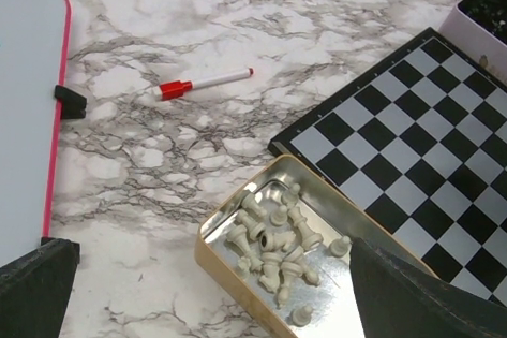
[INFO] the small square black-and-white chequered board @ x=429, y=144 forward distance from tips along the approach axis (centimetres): 25.7
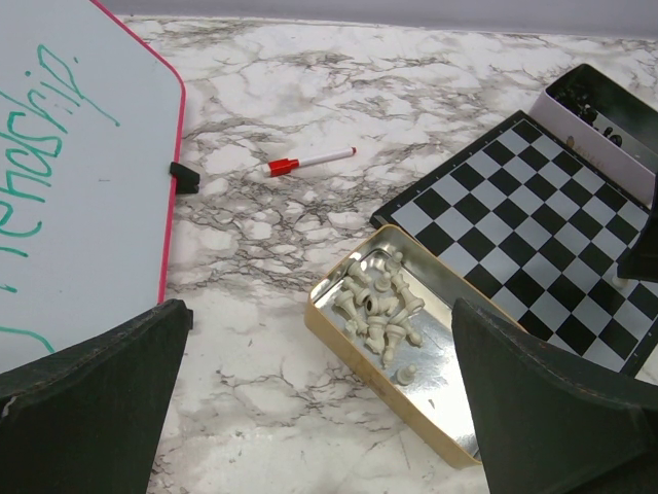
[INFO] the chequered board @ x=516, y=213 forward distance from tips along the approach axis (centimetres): 26.4
